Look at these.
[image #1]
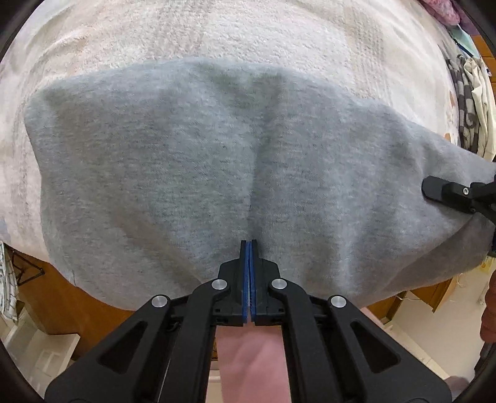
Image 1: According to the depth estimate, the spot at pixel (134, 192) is 11.0 cm from the camera.
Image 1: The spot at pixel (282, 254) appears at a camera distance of 12.6 cm.
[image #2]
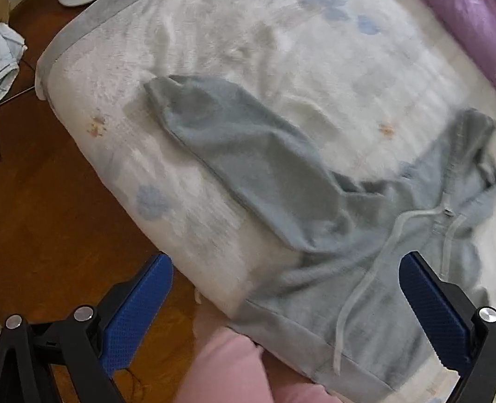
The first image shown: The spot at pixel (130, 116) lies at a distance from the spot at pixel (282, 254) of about 13.9 cm.
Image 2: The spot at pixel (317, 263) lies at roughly 45.3 cm from the camera.
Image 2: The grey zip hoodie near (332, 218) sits 46.2 cm from the camera.
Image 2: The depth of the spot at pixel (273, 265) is 45.7 cm.
